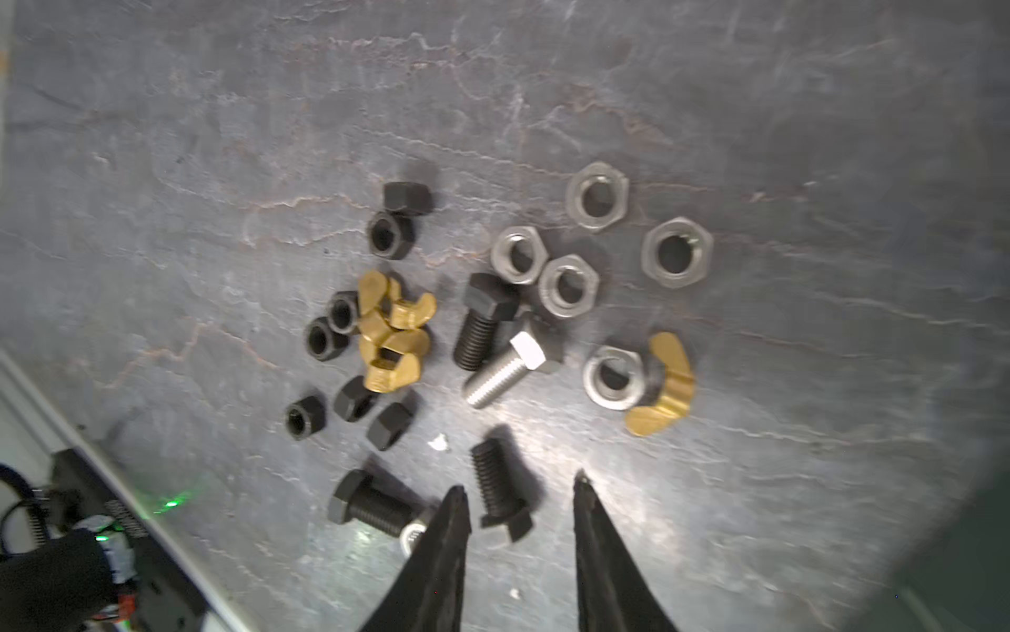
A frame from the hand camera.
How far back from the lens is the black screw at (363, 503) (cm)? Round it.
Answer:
Approximately 19 cm.
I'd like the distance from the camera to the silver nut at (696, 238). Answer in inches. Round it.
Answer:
Approximately 5 in.
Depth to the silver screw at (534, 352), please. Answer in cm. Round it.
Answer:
Approximately 14 cm.
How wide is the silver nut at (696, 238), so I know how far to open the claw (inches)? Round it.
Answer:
Approximately 1 in.
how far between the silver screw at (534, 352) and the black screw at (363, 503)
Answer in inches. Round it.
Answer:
Approximately 5 in.
